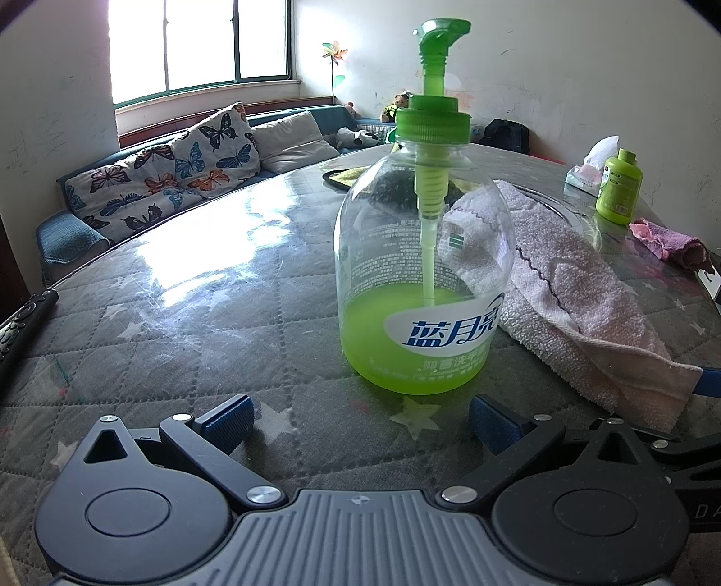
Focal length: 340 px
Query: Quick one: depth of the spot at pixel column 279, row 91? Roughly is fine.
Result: About 2.6 meters.
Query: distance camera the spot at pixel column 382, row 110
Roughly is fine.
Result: About 2.5 meters.
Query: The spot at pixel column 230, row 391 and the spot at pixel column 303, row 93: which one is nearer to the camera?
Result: The spot at pixel column 230, row 391.
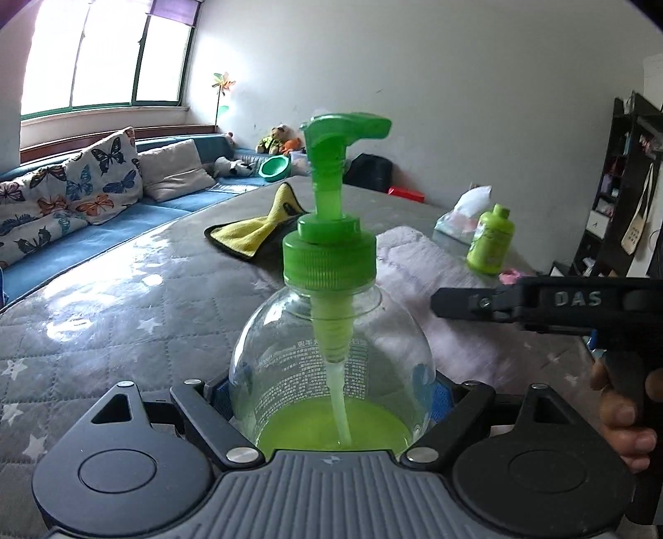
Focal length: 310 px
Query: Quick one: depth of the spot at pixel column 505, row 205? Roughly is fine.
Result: About 2.2 meters.
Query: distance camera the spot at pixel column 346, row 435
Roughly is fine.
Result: About 0.1 meters.
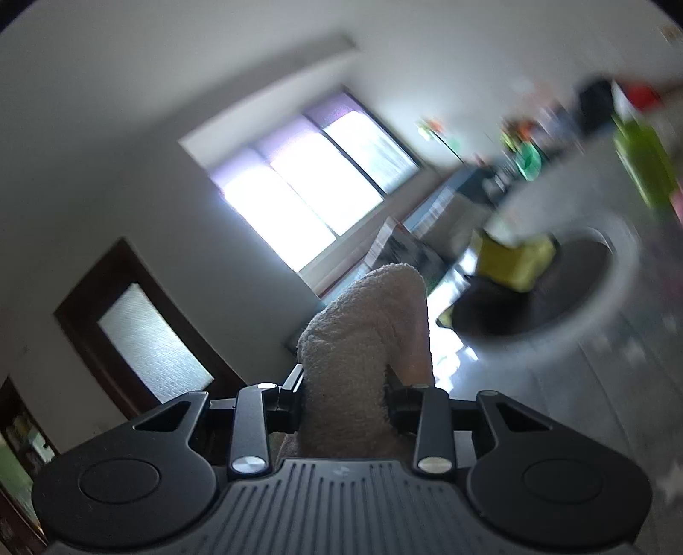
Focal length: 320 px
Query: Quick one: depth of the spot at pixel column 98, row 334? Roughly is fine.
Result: About 2.0 meters.
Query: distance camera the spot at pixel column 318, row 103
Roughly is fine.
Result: About 3.2 meters.
